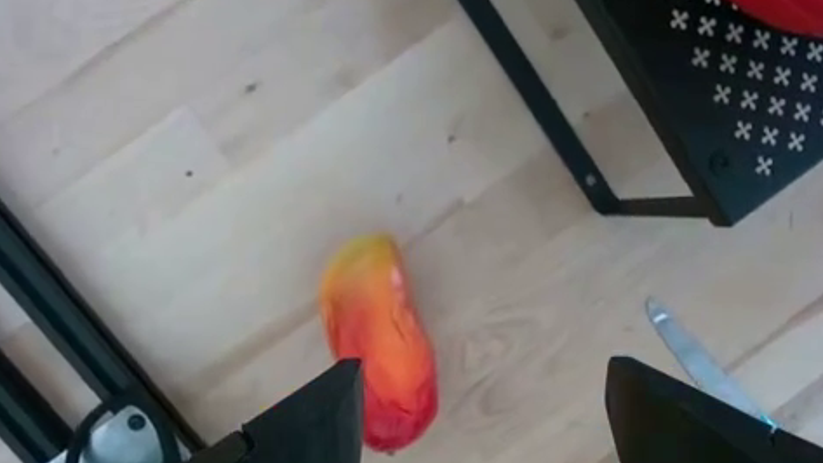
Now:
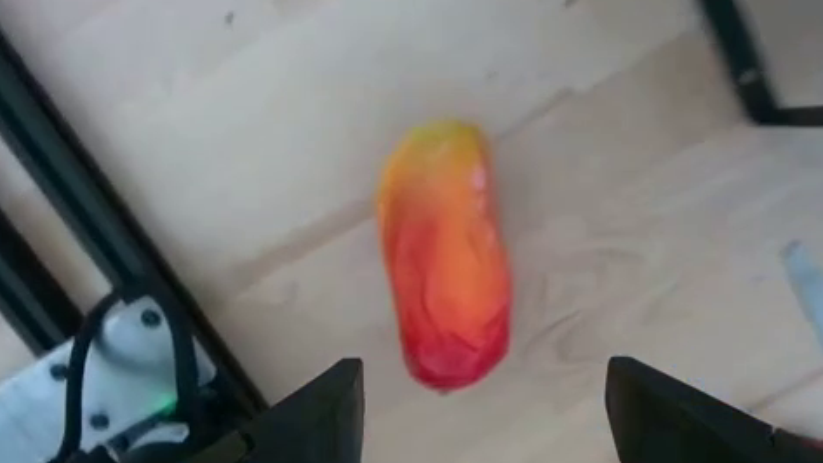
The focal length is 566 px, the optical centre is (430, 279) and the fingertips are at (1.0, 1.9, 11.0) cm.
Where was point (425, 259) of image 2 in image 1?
[363, 344]
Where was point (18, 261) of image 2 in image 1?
[12, 387]
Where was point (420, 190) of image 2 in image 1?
[352, 291]
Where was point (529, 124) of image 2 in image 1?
[431, 232]
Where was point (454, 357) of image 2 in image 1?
[394, 421]
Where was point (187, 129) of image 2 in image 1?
[158, 262]
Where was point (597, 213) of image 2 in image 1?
[494, 293]
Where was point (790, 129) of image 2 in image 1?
[626, 218]
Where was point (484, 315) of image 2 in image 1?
[414, 383]
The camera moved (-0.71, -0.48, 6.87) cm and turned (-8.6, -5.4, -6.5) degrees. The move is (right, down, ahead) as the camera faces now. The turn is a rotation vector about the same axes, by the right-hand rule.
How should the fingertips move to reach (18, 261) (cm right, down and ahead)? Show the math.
Match in image 1: (12, 387)
Lens distortion: small
Without the rotation = (12, 387) rotated by (8.6, 5.4, 6.5) degrees = (89, 256)
Shift in x = 89 - 18 = 71 px
Pixels from centre = 89 - 430 = -341 px
Depth = (focal length * move right - pixels from centre * move ahead) / shift = (566 * (-0.71) - (-341) * 6.87) / 71 = (-401.86 - (-2342.67)) / 71 = 1940.81 / 71 = 27.3 cm
Right of the camera: about -20.2 cm
Down from the camera: about -0.9 cm
Offset = (right, down, depth) - fingertips = (-20.2, -0.9, 27.3) - (1.0, 1.9, 11.0) = (-21.2, -2.8, 16.3) cm
Would the fingertips close on that exact spot? no
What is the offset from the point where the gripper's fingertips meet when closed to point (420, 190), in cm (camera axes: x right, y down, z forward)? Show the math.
Match in image 1: (352, 291)
Lens distortion: small
Without the rotation = (352, 291) rotated by (8.6, 5.4, 6.5) degrees = (409, 200)
Shift in x = 409 - 420 = -11 px
Pixels from centre = 409 - 430 = -21 px
Depth = (focal length * move right - pixels from centre * move ahead) / shift = (566 * (-0.71) - (-21) * 6.87) / (-11) = (-401.86 - (-144.27)) / (-11) = -257.59 / (-11) = 23.4 cm
Right of the camera = (x - centre x) * depth / focal length = (420 - 430) * 23.4 / 566 = -0.4 cm
Down from the camera = (y - centre y) * depth / focal length = (190 - 279) * 23.4 / 566 = -3.7 cm
Offset = (right, down, depth) - fingertips = (-0.4, -3.7, 23.4) - (1.0, 1.9, 11.0) = (-1.4, -5.6, 12.4) cm
Would the fingertips close on that exact spot? no
